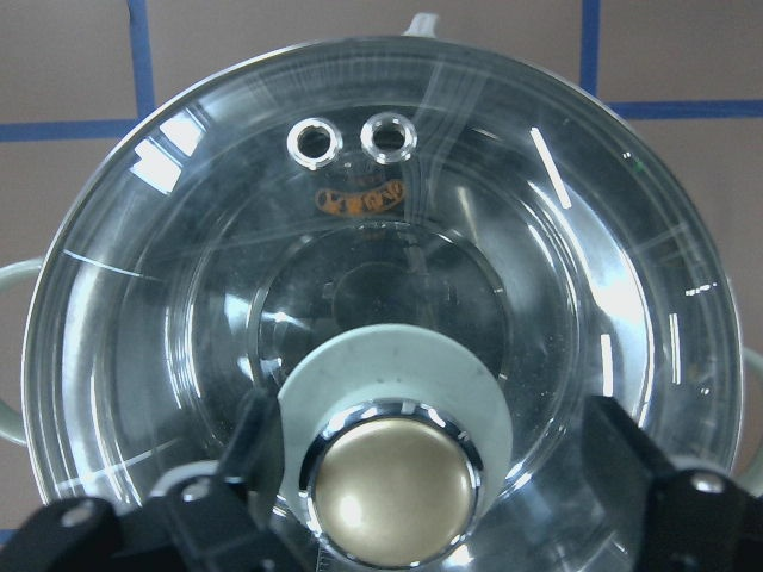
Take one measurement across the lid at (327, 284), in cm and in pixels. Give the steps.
Physical size ≈ 21.6 cm
Edge pixels: (58, 235), (738, 361)
Size in pixels = √((738 − 58)² + (361 − 235)²) = 692 px
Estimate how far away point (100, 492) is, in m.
0.183
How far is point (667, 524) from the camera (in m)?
0.097
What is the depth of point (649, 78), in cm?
31.2
